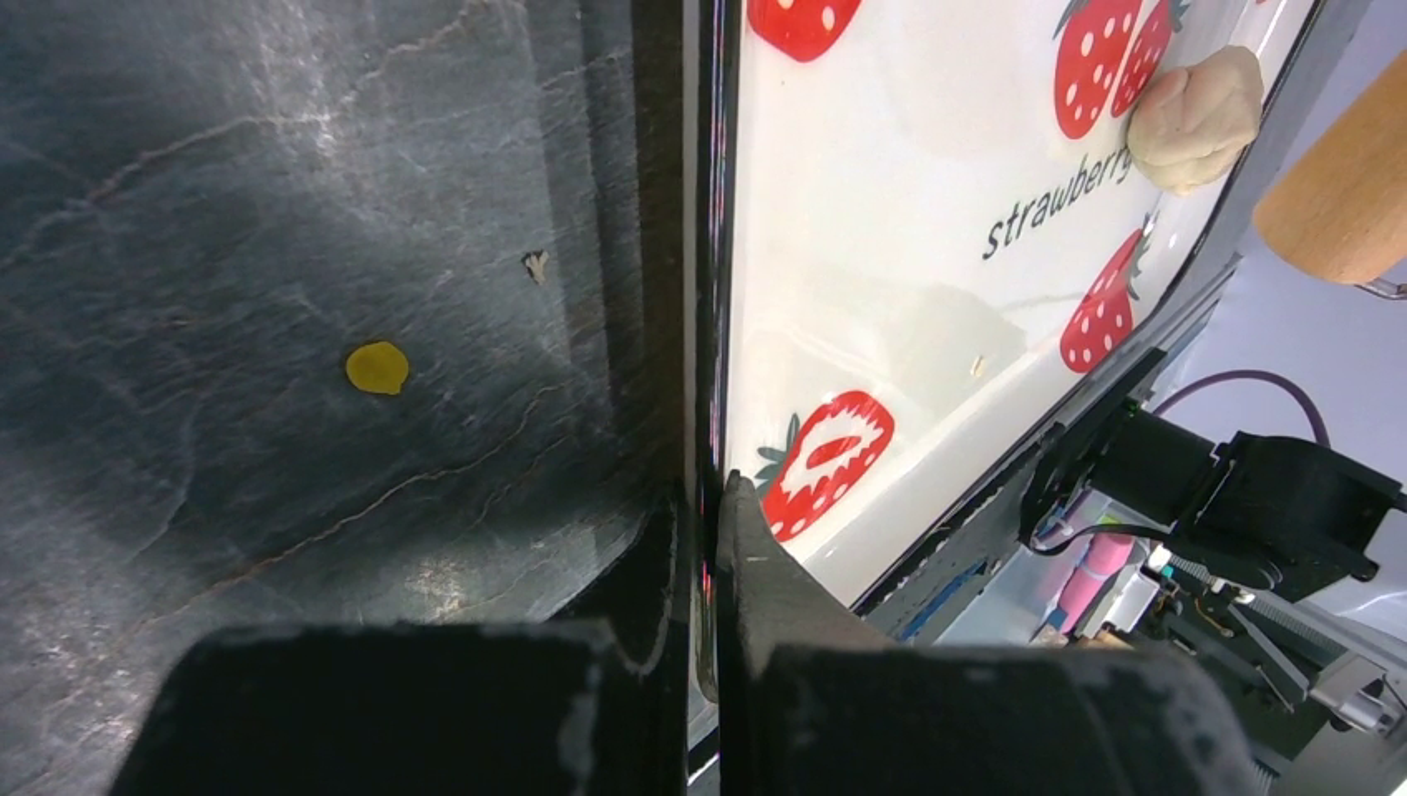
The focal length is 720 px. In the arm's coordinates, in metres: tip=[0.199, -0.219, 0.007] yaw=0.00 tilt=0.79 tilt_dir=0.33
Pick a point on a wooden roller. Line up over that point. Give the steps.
Wooden roller: pixel (1331, 214)
Going straight down, the gripper lands at: (688, 477)
Error right in the picture ≈ 0.195 m
Error up in the picture ≈ 0.023 m
Picture right, in the arm's axes = (cos(yaw), sin(yaw)) = (cos(0.00), sin(0.00)) = (1.000, 0.000)
Picture up, in the arm's axes = (-sin(yaw), cos(yaw)) = (0.000, 1.000)
Move = error right × picture right + error up × picture up = 0.195 × (1.000, 0.000) + 0.023 × (0.000, 1.000) = (0.195, 0.023) m
Goal = tip + move = (0.199, -0.219) + (0.195, 0.023) = (0.394, -0.196) m
Distance to move = √(0.195² + 0.023²) = 0.196 m
Already lined up (within 0.02 m)? 0.196 ≥ 0.02, so no
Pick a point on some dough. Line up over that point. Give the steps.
Dough: pixel (1193, 125)
Going straight down, the gripper lands at: (688, 477)
Error right in the picture ≈ 0.202 m
Error up in the picture ≈ 0.037 m
Picture right, in the arm's axes = (cos(yaw), sin(yaw)) = (cos(0.00), sin(0.00)) = (1.000, 0.000)
Picture up, in the arm's axes = (-sin(yaw), cos(yaw)) = (0.000, 1.000)
Move = error right × picture right + error up × picture up = 0.202 × (1.000, 0.000) + 0.037 × (0.000, 1.000) = (0.202, 0.037) m
Goal = tip + move = (0.199, -0.219) + (0.202, 0.037) = (0.401, -0.182) m
Distance to move = √(0.202² + 0.037²) = 0.205 m
Already lined up (within 0.02 m)? 0.205 ≥ 0.02, so no
